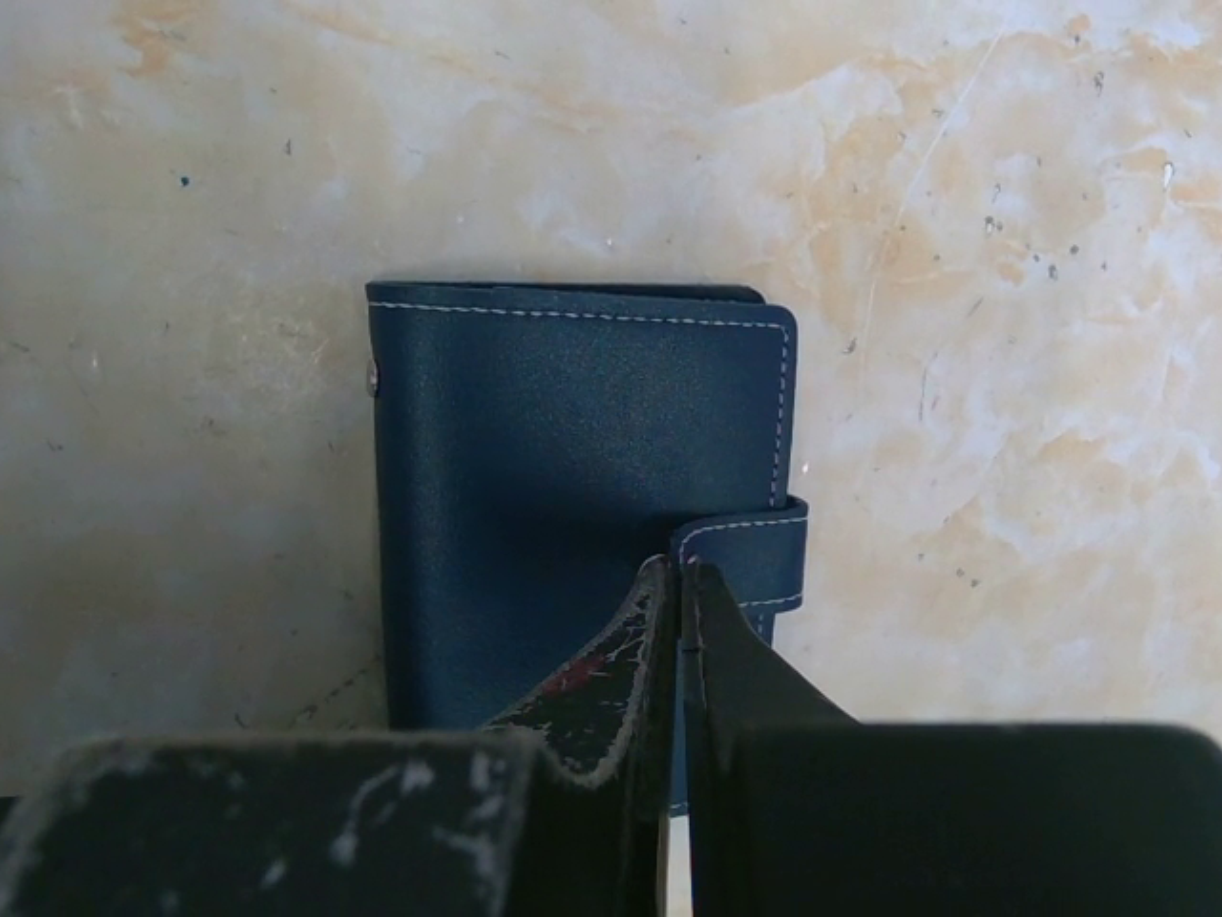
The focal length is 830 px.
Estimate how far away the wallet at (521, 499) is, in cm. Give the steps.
Physical size: about 7.5 cm
Edges: (379, 507), (785, 487)
Apparent size = sqrt((785 - 379)^2 + (507 - 487)^2) = 406 px
Depth = focal length * physical size / apparent size = 830 * 7.5 / 406 = 15.3 cm
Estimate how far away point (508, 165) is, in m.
0.147
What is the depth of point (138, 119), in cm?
12.8
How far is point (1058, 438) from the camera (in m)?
0.202
